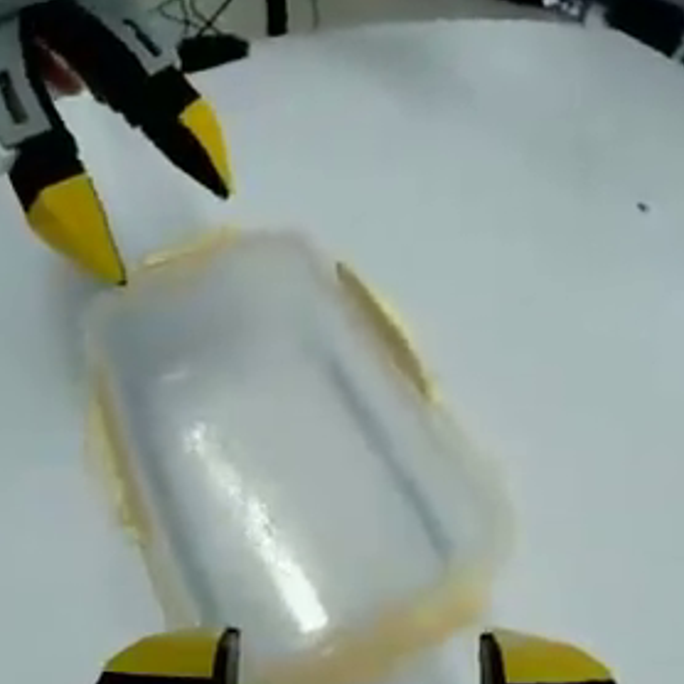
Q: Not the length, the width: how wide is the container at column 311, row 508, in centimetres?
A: approx. 16.0 centimetres
